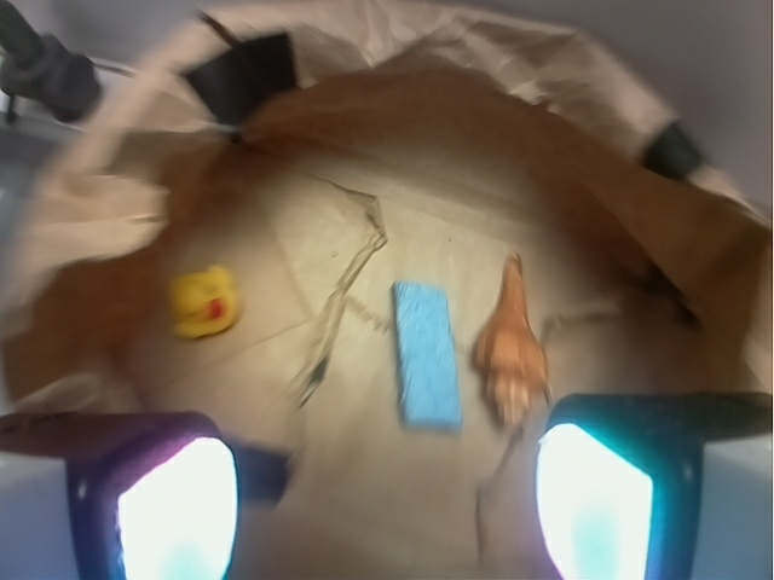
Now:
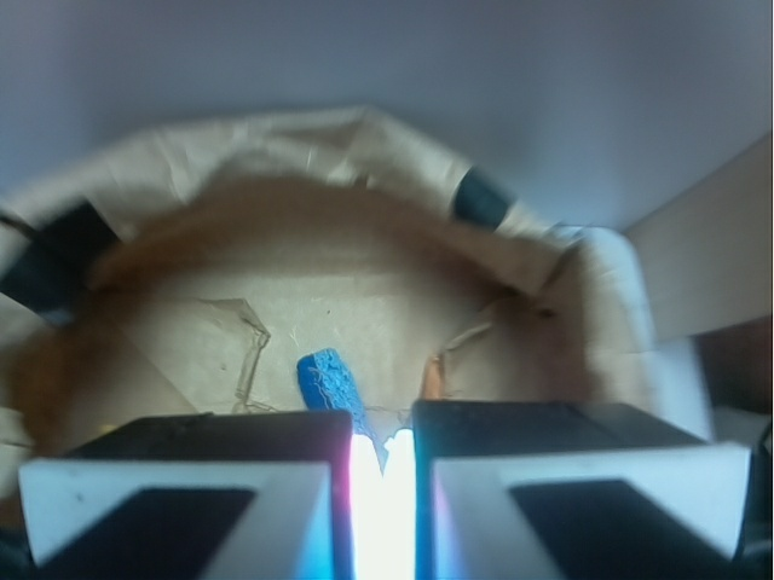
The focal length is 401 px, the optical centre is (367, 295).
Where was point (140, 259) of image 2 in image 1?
[294, 129]
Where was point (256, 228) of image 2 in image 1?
[411, 133]
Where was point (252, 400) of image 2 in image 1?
[349, 294]
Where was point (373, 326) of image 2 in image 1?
[487, 269]
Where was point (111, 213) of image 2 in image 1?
[303, 53]
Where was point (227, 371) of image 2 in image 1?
[337, 259]
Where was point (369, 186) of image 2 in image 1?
[550, 112]
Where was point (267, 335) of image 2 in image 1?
[385, 240]
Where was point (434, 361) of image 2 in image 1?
[541, 325]
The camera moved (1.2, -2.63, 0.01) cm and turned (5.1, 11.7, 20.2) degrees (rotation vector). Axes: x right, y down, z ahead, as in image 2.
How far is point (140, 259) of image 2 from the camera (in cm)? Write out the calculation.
Match in image 1: (294, 129)
Lens distortion: small
Without the rotation = (294, 129) rotated by (-5.1, -11.7, -20.2) degrees = (160, 209)
Parallax in y = 209 − 259 = -50 px
Pixels from centre = 209 − 295 = -86 px
Depth = (focal length × move down − pixels from centre × move ahead) ÷ parallax = (401 × (-2.63) − (-86) × 0.01) ÷ (-50) = (-1054.63 − (-0.86)) ÷ (-50) = -1053.77 ÷ (-50) = 21.1 cm
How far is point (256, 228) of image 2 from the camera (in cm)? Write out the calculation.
Match in image 1: (411, 133)
Lens distortion: small
Without the rotation = (411, 133) rotated by (-5.1, -11.7, -20.2) degrees = (279, 180)
Parallax in y = 180 − 228 = -48 px
Pixels from centre = 180 − 295 = -115 px
Depth = (focal length × move down − pixels from centre × move ahead) ÷ parallax = (401 × (-2.63) − (-115) × 0.01) ÷ (-48) = (-1054.63 − (-1.15)) ÷ (-48) = -1053.48 ÷ (-48) = 21.9 cm
